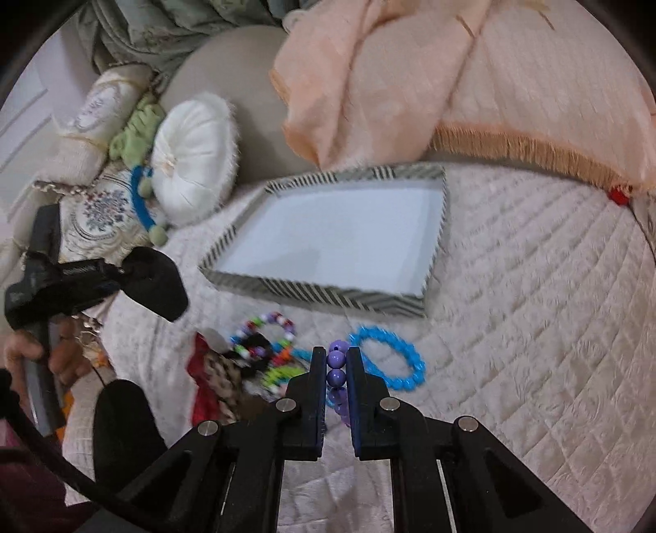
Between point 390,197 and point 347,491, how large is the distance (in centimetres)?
36.0

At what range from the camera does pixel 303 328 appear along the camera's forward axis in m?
0.261

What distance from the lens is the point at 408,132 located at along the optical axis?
0.352 metres

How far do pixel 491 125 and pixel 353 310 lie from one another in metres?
0.360

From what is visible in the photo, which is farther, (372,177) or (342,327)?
(372,177)

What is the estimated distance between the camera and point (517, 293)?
0.195 m

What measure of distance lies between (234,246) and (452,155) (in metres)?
0.412

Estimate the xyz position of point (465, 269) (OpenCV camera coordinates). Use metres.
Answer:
(0.140, -0.022, 0.235)

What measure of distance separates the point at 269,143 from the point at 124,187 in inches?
21.90

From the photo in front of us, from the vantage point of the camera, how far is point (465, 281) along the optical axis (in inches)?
8.93

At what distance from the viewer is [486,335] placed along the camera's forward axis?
186 millimetres

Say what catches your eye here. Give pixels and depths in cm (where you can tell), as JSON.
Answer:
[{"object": "black cloth", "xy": [160, 283], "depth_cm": 19.0}, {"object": "multicoloured bead bracelet", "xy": [283, 320]}, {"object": "blue bead bracelet", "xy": [410, 353]}, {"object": "tray", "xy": [328, 291], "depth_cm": 23.8}, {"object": "purple bead bracelet", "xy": [336, 377]}]

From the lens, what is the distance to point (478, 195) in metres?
0.296

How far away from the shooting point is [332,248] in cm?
32.1

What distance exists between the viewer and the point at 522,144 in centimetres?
26.7

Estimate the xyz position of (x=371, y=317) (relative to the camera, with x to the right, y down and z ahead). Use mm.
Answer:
(40, 25, 240)

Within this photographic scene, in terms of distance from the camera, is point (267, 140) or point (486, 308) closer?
point (486, 308)
